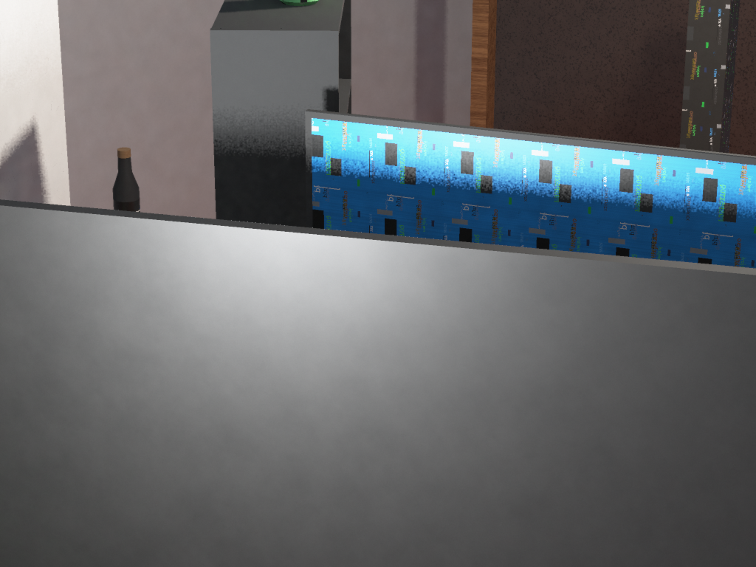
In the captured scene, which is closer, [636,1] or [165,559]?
[165,559]

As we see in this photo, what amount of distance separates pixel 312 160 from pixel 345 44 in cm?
61.0

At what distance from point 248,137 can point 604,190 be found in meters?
0.508

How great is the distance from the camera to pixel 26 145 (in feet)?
9.606

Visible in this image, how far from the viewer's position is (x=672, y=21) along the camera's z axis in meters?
6.254

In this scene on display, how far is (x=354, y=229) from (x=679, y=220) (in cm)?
42.4

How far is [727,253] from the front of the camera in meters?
2.117

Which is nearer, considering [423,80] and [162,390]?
[162,390]

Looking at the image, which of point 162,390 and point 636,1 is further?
point 636,1

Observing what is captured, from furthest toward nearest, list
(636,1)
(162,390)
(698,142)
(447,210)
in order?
(636,1) > (698,142) > (447,210) > (162,390)

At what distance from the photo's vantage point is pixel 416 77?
21.513ft

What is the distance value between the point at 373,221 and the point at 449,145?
15.1 centimetres

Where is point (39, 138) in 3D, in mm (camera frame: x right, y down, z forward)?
(-569, -244, 2974)

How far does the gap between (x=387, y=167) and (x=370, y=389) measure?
370 millimetres

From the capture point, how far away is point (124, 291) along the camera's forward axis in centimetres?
202.2

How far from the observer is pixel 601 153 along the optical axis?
2.132 meters

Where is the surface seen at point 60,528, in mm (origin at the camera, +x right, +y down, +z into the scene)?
(-388, 299, 2162)

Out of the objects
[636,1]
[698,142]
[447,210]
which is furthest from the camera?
[636,1]

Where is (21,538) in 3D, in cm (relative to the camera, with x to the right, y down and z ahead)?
(-44.1, 31.5, 218.3)

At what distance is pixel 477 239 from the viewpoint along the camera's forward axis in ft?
7.313

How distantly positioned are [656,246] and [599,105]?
448.4 centimetres

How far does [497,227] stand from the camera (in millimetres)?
2213

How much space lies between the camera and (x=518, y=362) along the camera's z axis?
1925 mm
